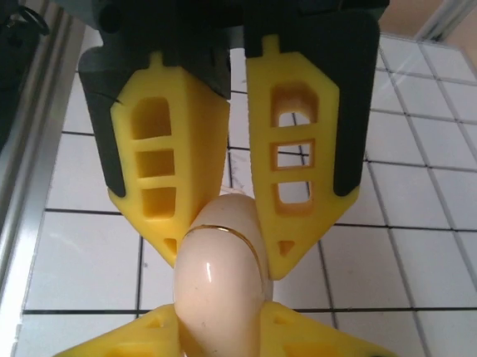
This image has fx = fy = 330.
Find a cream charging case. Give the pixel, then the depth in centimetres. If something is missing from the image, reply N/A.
(218, 286), 7.8 cm
